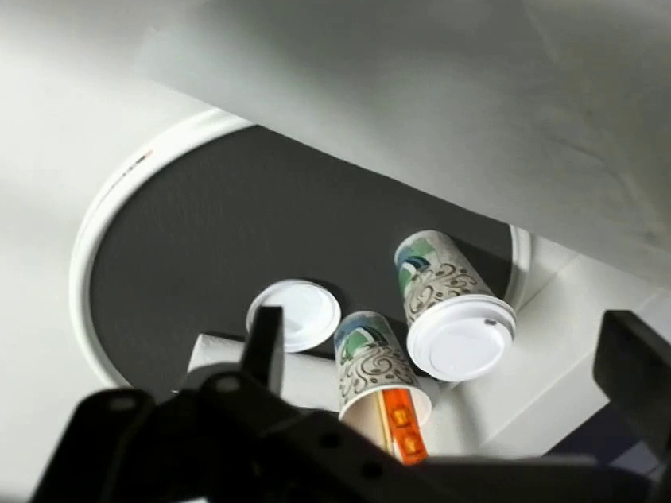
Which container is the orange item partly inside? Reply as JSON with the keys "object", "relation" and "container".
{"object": "orange item", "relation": "in", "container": "patterned paper cup without a lid"}
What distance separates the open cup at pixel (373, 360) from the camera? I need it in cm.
54.3 centimeters.
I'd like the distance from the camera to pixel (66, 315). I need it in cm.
56.3 centimeters.
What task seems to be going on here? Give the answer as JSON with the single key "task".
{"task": "handling or sorting disposable cups and lids with a gripper"}
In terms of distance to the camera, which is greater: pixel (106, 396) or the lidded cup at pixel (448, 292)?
The lidded cup at pixel (448, 292).
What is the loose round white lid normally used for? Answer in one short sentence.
It is normally used to cover a cup so the drink doesn't spill.
